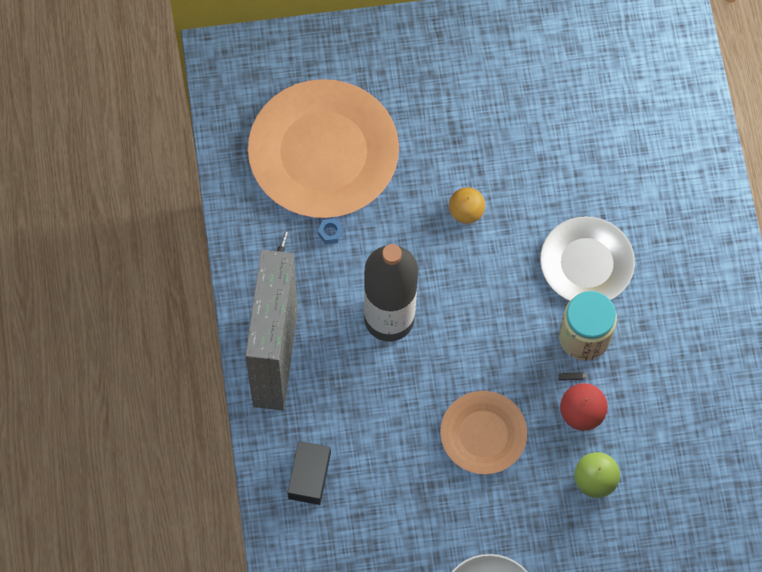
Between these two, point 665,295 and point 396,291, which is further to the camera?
point 665,295

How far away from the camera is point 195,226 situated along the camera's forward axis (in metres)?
4.774

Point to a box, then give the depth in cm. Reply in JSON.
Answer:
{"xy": [272, 330], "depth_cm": 347.6}

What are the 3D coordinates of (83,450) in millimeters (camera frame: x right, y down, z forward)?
(-628, 348, 4594)

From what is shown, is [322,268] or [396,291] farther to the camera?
[322,268]

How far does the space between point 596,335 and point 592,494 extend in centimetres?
26.5

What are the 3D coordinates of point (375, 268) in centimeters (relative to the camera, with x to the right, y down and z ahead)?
(-1.0, -2.9, 352.8)

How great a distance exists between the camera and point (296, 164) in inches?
152.43

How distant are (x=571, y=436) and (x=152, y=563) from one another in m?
1.178

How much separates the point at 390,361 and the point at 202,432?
965 millimetres

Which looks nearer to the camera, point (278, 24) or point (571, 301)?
point (571, 301)

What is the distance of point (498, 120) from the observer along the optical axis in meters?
3.910

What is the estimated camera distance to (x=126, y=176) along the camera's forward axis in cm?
481.4

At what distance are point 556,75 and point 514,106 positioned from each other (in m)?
0.100

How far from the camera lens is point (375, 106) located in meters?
3.899

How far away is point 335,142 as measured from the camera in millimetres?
3887

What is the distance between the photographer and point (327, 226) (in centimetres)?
383.0

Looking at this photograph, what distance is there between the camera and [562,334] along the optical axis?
3719mm
